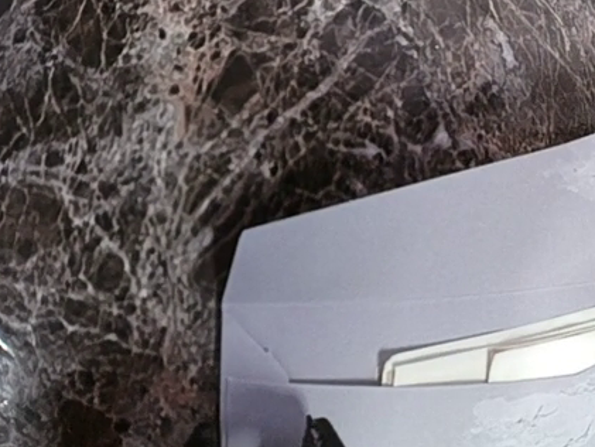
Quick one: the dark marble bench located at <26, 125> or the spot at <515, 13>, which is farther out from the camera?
The spot at <515, 13>
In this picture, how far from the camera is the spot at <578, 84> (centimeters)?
13.5 cm
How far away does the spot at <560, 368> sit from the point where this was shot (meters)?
0.129 m
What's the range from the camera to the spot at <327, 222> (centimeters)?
10.4 cm
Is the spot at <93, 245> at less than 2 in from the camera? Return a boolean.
False
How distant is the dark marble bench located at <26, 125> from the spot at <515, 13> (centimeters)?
13.4 cm
